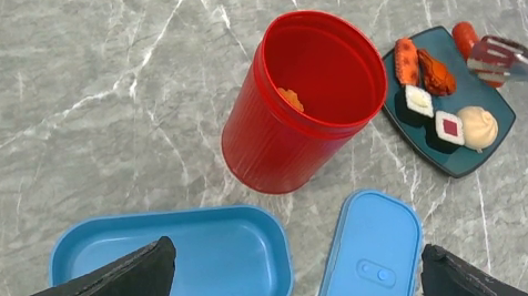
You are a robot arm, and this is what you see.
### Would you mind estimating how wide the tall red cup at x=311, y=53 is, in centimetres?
About 9.8 centimetres

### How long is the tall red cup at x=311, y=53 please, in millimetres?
About 176 millimetres

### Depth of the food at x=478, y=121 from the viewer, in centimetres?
About 53.9 centimetres

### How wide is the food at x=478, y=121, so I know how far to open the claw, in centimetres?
About 4.5 centimetres

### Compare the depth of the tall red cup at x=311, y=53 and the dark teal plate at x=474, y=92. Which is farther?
The dark teal plate

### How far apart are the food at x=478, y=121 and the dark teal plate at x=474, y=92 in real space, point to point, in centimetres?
About 7.4 centimetres

